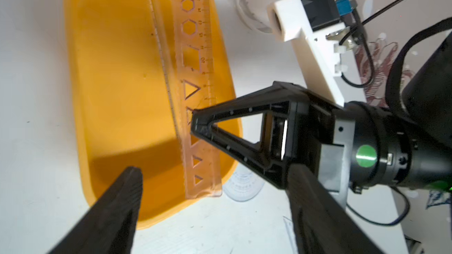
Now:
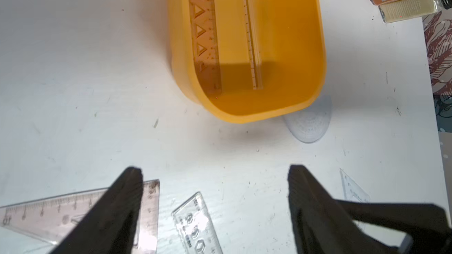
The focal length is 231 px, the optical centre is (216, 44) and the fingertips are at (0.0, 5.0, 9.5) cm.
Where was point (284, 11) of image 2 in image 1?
[204, 81]
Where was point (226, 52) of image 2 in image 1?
[148, 135]
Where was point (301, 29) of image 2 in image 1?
[218, 99]
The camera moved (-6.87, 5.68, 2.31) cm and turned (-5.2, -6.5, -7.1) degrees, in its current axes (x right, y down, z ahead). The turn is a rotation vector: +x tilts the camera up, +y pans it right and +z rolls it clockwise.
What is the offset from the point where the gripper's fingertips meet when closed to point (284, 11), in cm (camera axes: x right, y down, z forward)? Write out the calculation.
Same point in image 1: (204, 81)
Lens distortion: small
With the camera's turn undone = (204, 81) rotated by (5.2, 6.5, 7.1) degrees = (227, 60)
Shift in x = 227 - 284 = -57 px
Pixels from centre = 227 - 216 = 11 px
Depth = (focal length · move right - pixels from centre · move ahead) / shift = (231 · (-6.87) - 11 · 2.31) / (-57) = (-1586.97 - 25.41) / (-57) = -1612.38 / (-57) = 28.3 cm
Right of the camera ≈ 8.3 cm
Down from the camera ≈ -3.8 cm
Offset = (right, down, depth) - fingertips = (8.3, -3.8, 28.3) - (0.0, 5.0, 9.5) = (8.3, -8.8, 18.8) cm
If I closed now, would that point be between the fingertips? no
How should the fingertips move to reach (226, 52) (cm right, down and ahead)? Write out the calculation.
Same point in image 1: (148, 135)
Lens distortion: small
With the camera's turn undone = (148, 135) rotated by (5.2, 6.5, 7.1) degrees = (168, 103)
Shift in x = 168 - 226 = -58 px
Pixels from centre = 168 - 216 = -48 px
Depth = (focal length · move right - pixels from centre · move ahead) / shift = (231 · (-6.87) - (-48) · 2.31) / (-58) = (-1586.97 - (-110.88)) / (-58) = -1476.09 / (-58) = 25.4 cm
Right of the camera = (x - centre x) · depth / focal length = (226 - 216) · 25.4 / 231 = 1.1 cm
Down from the camera = (y - centre y) · depth / focal length = (52 - 44) · 25.4 / 231 = 0.9 cm
Offset = (right, down, depth) - fingertips = (1.1, 0.9, 25.4) - (0.0, 5.0, 9.5) = (1.1, -4.1, 15.9) cm
If I closed now, would that point be between the fingertips? no
